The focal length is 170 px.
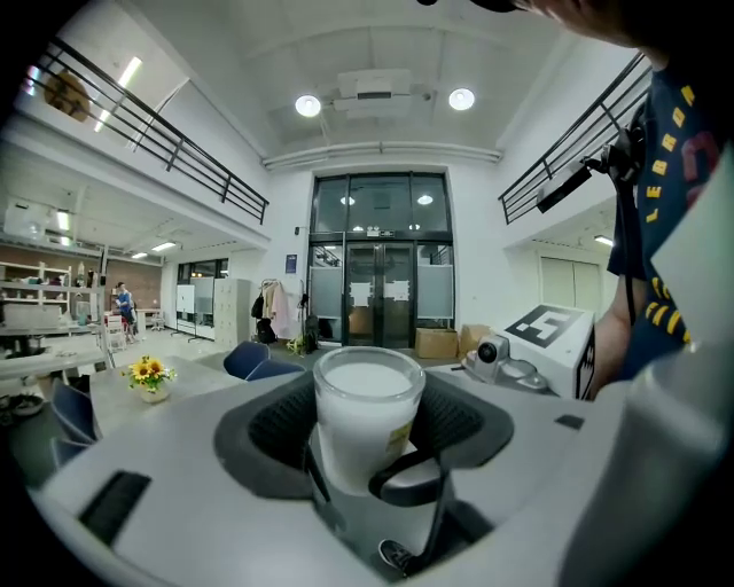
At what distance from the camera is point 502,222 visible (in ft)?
11.583

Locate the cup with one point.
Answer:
(365, 391)

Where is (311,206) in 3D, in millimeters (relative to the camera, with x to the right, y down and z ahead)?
(-1463, -2198, 4224)

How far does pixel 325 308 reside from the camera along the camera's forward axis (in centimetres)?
414.7

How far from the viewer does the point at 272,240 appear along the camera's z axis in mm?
4035

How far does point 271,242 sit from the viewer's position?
13.238ft

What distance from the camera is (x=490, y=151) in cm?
311.4

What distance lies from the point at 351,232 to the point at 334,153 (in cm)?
217.0

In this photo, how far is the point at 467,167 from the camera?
3.660 m

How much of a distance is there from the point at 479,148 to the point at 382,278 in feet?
13.752

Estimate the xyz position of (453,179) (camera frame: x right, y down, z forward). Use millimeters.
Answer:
(2210, -2814, 3706)

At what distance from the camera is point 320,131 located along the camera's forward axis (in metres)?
3.644

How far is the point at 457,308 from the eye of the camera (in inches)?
146.77

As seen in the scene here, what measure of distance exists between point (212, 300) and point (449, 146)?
7.920 meters

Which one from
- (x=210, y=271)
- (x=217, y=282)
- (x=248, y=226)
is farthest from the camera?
(x=210, y=271)

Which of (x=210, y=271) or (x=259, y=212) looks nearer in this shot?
(x=259, y=212)

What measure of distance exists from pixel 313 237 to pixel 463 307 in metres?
3.980
